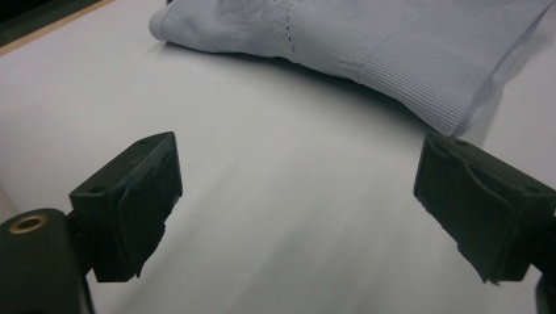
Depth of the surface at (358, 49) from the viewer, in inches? 6.3 inches.
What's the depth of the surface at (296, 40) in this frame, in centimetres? 18.0 centimetres.
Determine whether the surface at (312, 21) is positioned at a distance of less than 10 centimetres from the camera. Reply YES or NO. NO.
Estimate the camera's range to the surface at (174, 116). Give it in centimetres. 20.2 centimetres.
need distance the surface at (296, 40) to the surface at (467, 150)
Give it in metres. 0.129 metres.
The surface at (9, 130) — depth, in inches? 8.6 inches.
